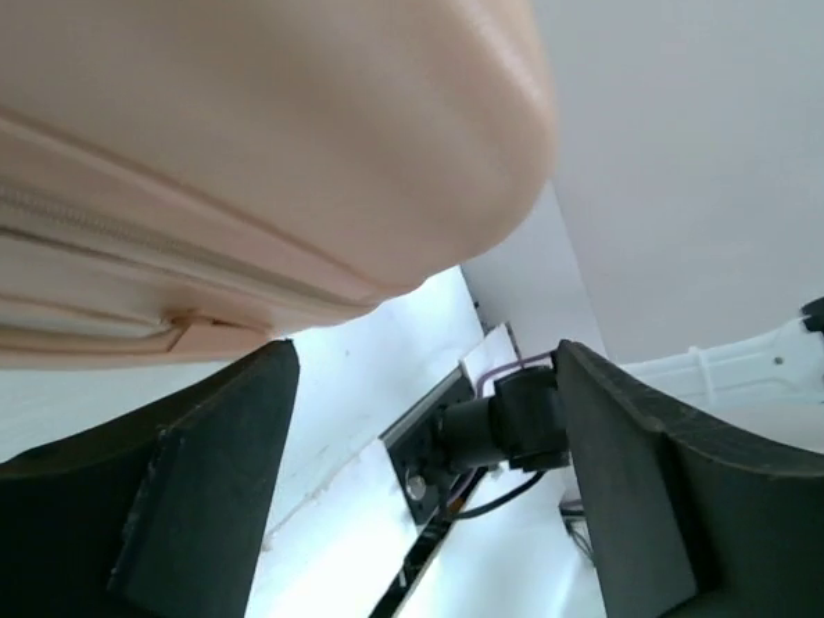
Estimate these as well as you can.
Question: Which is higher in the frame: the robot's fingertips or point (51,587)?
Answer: the robot's fingertips

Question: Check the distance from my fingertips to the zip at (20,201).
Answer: 0.111 meters

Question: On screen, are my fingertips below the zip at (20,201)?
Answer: yes

